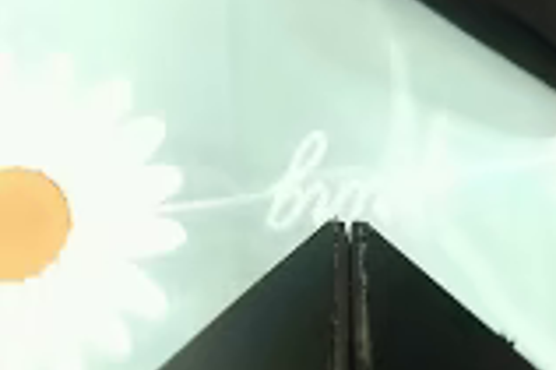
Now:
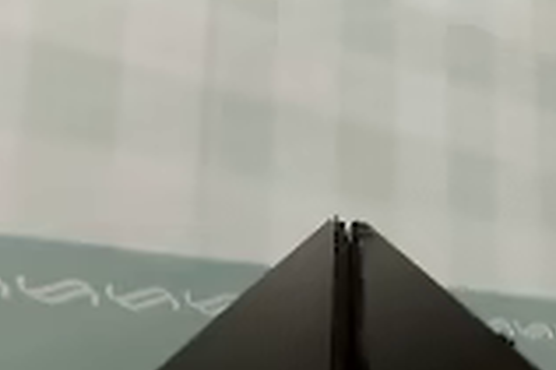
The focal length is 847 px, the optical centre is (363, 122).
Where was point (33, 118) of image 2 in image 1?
out of view
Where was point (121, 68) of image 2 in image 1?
out of view
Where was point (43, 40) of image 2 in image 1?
out of view
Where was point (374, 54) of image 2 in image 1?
out of view
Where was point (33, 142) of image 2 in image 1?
out of view
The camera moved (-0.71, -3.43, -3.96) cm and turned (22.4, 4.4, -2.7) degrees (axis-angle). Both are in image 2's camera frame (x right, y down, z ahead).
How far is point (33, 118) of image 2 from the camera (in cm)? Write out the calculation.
In image 1: out of view, so can't triangulate
Estimated depth ≈ 33.1 cm
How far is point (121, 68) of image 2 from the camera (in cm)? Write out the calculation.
In image 1: out of view, so can't triangulate
Estimated depth ≈ 35.9 cm
